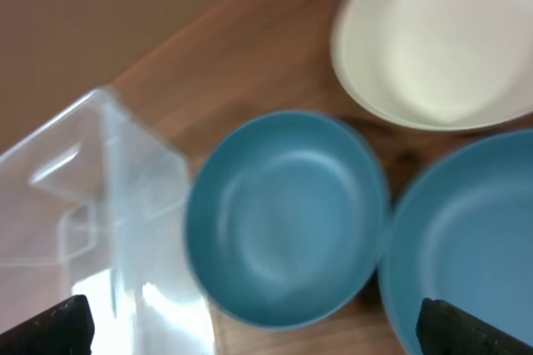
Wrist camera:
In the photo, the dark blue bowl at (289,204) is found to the right of the gripper.
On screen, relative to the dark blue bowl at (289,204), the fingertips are lower.
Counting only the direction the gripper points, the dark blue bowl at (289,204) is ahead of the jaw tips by 247 millimetres.
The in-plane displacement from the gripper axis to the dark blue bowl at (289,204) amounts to 25 millimetres to the right and 93 millimetres down.
